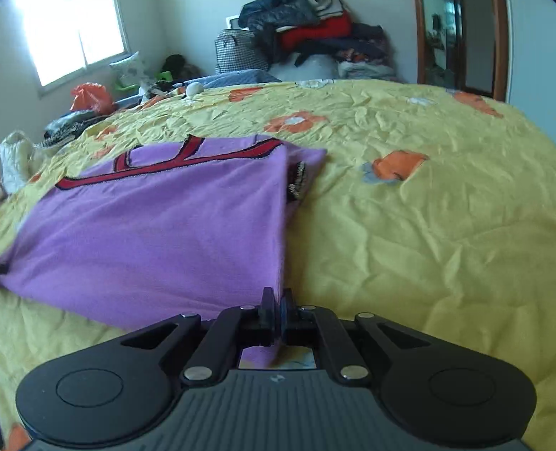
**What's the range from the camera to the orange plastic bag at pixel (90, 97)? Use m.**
1.228 meters.

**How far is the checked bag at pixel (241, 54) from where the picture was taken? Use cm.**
165.5 centimeters.

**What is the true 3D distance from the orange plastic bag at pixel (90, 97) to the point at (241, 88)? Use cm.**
126.2 centimeters.

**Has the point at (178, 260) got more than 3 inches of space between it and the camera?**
Yep.

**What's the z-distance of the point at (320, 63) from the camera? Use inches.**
66.0 inches.

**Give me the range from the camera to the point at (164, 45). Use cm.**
236.1 centimeters.

